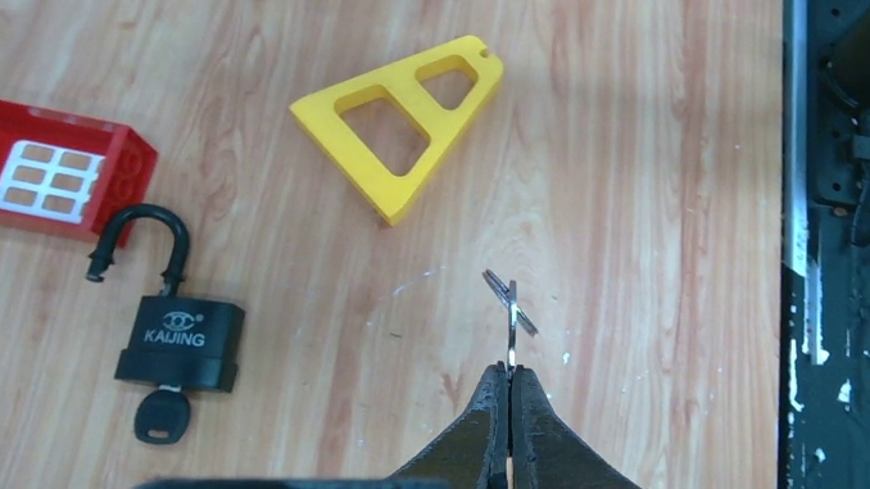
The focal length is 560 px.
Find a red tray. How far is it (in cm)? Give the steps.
Position in the image: (59, 166)
Edge pixels: (38, 231), (62, 113)
Span in pixels = sqrt((62 - 38)^2 + (231 - 113)^2) = 120 px
Physical span ≈ 6.8 cm
Depth = focal length * physical span / span in pixels = 560 * 6.8 / 120 = 31.7 cm
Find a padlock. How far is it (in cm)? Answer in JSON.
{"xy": [180, 353], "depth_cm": 29.0}
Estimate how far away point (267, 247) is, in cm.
33.4
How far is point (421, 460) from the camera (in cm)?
8.7
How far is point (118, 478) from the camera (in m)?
0.300
